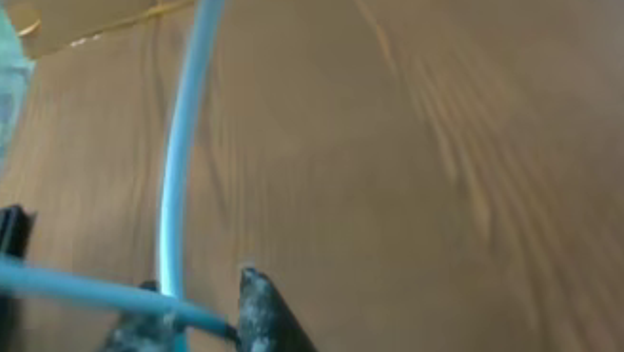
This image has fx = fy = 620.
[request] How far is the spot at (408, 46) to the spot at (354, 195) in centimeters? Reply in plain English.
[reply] Around 20.4 cm.
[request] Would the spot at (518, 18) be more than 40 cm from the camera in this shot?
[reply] Yes
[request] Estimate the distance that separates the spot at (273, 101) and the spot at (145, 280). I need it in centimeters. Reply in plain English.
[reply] Around 23.0 cm.
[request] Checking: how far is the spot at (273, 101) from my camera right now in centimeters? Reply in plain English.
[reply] I'd estimate 63.0 cm.
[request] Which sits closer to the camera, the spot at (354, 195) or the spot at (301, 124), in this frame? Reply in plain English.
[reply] The spot at (354, 195), I think.
